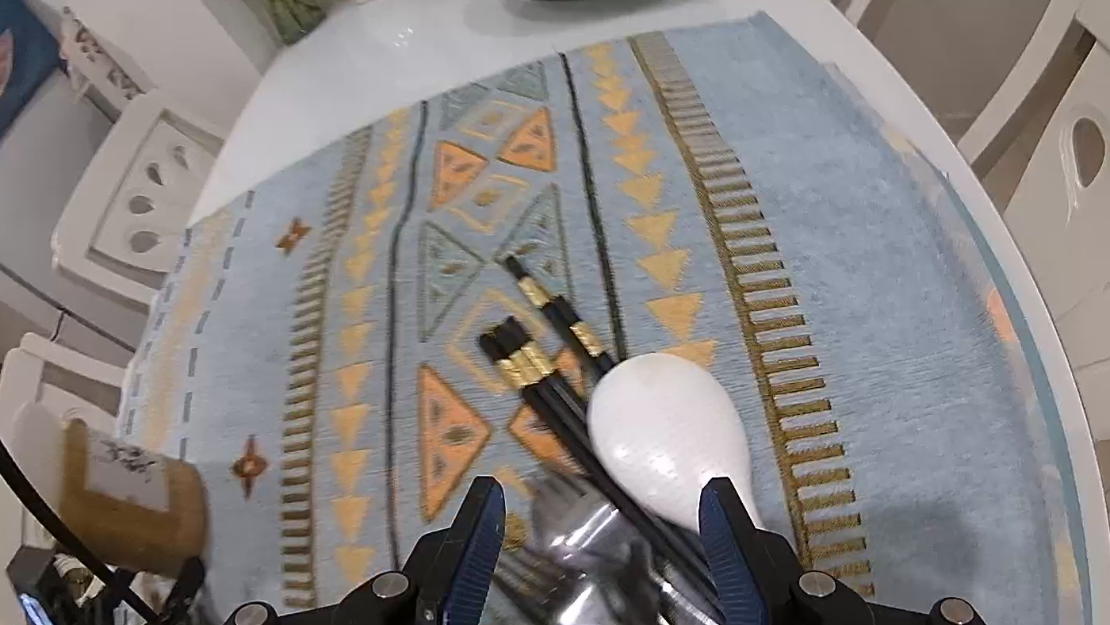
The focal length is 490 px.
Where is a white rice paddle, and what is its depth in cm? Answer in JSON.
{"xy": [667, 429], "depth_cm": 20.0}
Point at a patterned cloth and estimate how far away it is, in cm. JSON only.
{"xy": [698, 185], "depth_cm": 25.8}
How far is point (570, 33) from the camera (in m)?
0.376
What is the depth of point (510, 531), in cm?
21.3
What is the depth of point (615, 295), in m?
0.245
